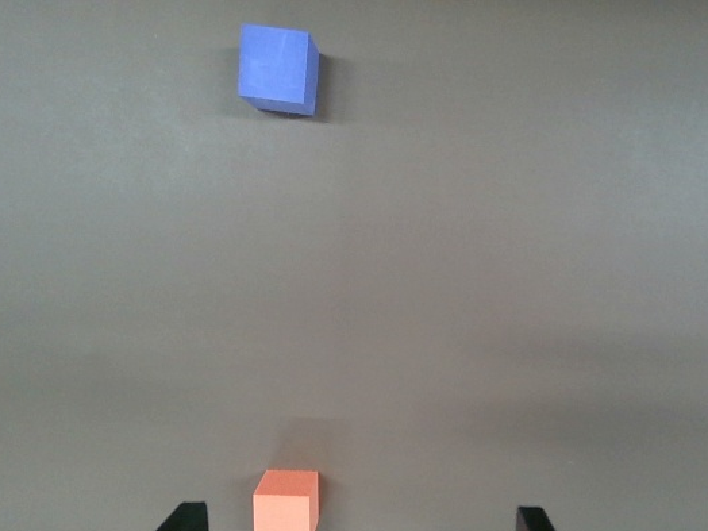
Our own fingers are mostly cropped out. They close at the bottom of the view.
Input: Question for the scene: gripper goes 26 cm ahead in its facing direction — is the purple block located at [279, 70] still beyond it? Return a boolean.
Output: True
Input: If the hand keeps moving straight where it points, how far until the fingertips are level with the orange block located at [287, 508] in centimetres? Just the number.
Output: 37.5
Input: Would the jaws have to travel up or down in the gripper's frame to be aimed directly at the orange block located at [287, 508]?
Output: down
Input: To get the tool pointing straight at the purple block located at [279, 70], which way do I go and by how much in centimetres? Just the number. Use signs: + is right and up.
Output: [-9.6, 25.1]
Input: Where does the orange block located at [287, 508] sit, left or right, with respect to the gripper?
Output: left
